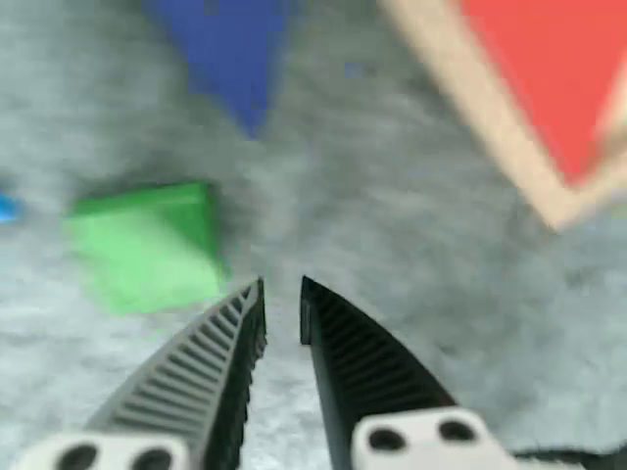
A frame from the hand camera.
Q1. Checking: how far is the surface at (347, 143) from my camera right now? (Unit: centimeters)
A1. 11.9 centimeters or so.

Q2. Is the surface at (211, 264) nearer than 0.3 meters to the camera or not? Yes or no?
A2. Yes.

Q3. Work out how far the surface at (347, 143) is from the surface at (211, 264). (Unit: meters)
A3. That's roughly 0.053 meters.

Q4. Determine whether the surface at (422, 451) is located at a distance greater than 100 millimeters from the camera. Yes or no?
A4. No.

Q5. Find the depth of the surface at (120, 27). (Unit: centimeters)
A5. Somewhere near 10.1 centimeters.

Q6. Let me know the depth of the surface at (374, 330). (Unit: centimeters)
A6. The surface at (374, 330) sits about 10.2 centimeters away.

